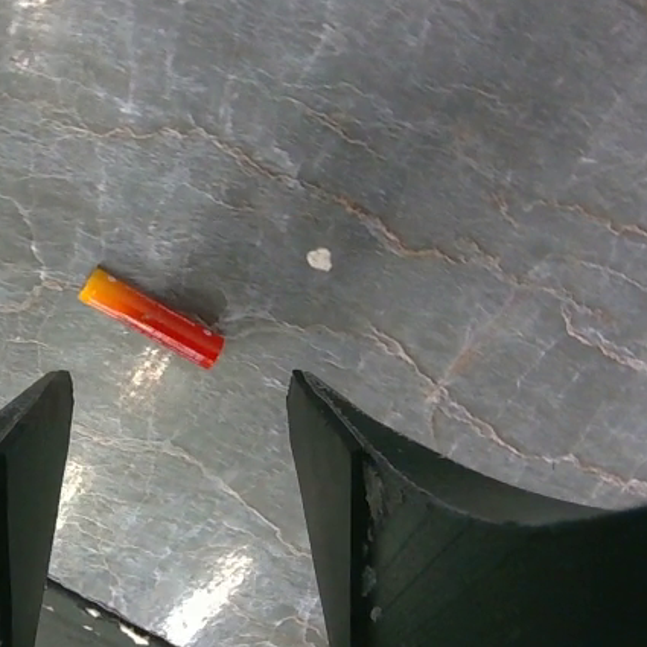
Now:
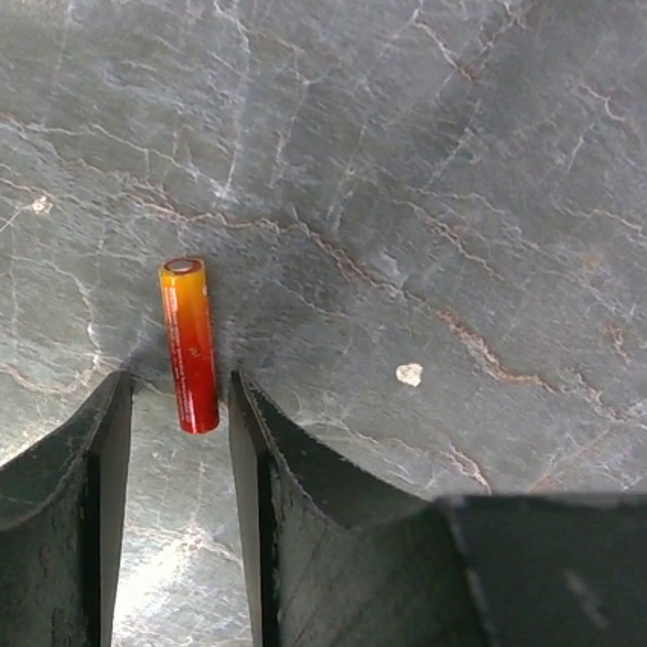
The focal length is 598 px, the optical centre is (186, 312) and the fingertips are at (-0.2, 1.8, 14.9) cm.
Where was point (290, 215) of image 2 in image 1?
[187, 121]
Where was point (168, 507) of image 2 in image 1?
[126, 415]
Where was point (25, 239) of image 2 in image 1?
out of view
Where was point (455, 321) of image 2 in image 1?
[351, 204]
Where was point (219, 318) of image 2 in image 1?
[143, 224]
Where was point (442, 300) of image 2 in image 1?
[335, 185]
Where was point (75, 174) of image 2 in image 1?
[2, 107]
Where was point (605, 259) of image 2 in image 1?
[473, 130]
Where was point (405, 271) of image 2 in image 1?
[297, 161]
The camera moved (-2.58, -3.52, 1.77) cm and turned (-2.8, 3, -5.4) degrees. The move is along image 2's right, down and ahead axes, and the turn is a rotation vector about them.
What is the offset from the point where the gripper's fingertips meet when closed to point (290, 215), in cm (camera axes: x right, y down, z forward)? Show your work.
Match in image 1: (187, 121)
Lens distortion: small
Without the rotation = (187, 121) rotated by (2.8, -3, 5.4) degrees = (175, 88)
Shift in y = 88 − 215 = -127 px
Pixels from centre = 88 − 312 = -224 px
Depth = (focal length × move down − pixels from centre × move ahead) / shift = (598 × (-3.52) − (-224) × 1.77) / (-127) = (-2104.96 − (-396.48)) / (-127) = -1708.48 / (-127) = 13.5 cm
Right of the camera = (x − centre x) × depth / focal length = (290 − 186) × 13.5 / 598 = 2.3 cm
Down from the camera = (y − centre y) × depth / focal length = (215 − 312) × 13.5 / 598 = -2.2 cm
From the fingertips = (right, down, depth) − fingertips = (2.3, -2.2, 13.5) − (-0.2, 1.8, 14.9) = (2.5, -4.0, -1.4) cm
Is that point where the fingertips would close? no
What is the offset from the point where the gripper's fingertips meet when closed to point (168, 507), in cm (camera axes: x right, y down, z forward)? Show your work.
Match in image 1: (126, 415)
Lens distortion: small
Without the rotation = (126, 415) rotated by (2.8, -3, 5.4) degrees = (87, 378)
Shift in y = 378 − 507 = -129 px
Pixels from centre = 378 − 312 = 66 px
Depth = (focal length × move down − pixels from centre × move ahead) / shift = (598 × (-3.52) − 66 × 1.77) / (-129) = (-2104.96 − 116.82) / (-129) = -2221.78 / (-129) = 17.2 cm
Right of the camera = (x − centre x) × depth / focal length = (168 − 186) × 17.2 / 598 = -0.5 cm
Down from the camera = (y − centre y) × depth / focal length = (507 − 312) × 17.2 / 598 = 5.6 cm
From the fingertips = (right, down, depth) − fingertips = (-0.5, 5.6, 17.2) − (-0.2, 1.8, 14.9) = (-0.3, 3.8, 2.3) cm
Is that point where the fingertips would close? no
